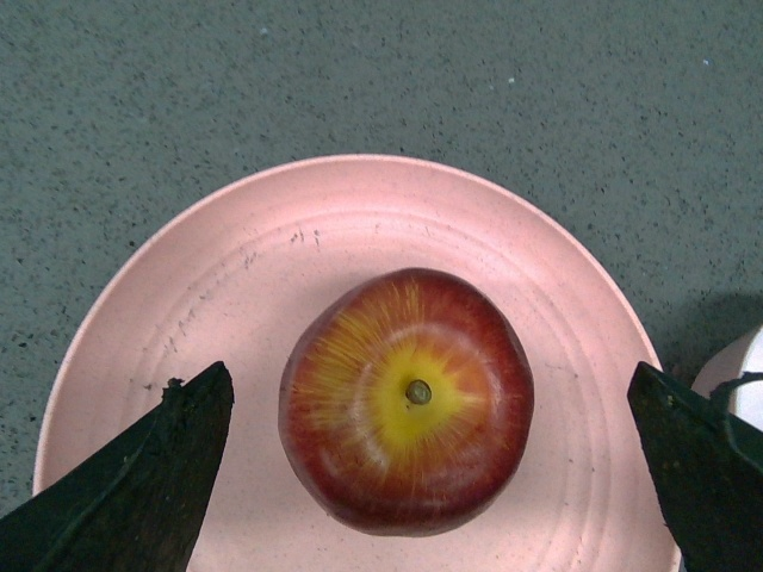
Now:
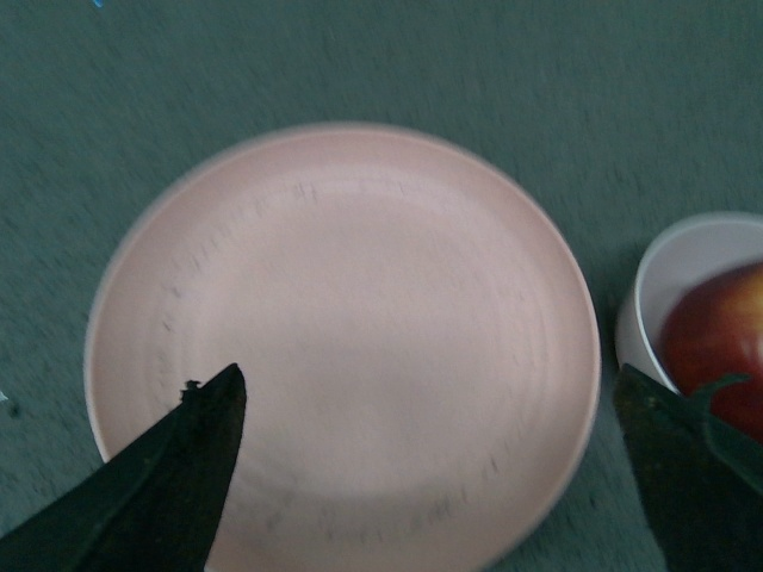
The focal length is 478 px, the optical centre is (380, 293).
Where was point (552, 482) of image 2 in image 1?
out of view
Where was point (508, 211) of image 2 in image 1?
[563, 266]
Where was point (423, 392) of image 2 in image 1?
hidden
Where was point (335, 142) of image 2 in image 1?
[343, 171]
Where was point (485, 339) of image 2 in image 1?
[534, 432]
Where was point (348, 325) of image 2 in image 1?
hidden
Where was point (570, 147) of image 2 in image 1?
[624, 159]
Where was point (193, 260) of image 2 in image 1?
[167, 337]
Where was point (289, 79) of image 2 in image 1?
[275, 62]
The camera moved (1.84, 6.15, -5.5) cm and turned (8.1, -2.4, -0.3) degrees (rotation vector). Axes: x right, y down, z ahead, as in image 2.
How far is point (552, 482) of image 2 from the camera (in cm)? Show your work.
Same point in image 1: out of view, so can't triangulate
Depth by eye ~ 19.0 cm
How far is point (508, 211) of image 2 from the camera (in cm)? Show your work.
Same point in image 1: (563, 266)
Lens distortion: small
Without the rotation = (563, 266) rotated by (-8.1, 2.4, 0.3) degrees = (587, 335)
Parallax in y = 335 - 211 = 124 px
Pixels from centre = 335 - 293 = 42 px
Depth = (focal length * move down - pixels from centre * move ahead) / parallax = (478 * 6.15 - 42 * (-5.5)) / 124 = (2939.7 - (-231)) / 124 = 3170.7 / 124 = 25.6 cm
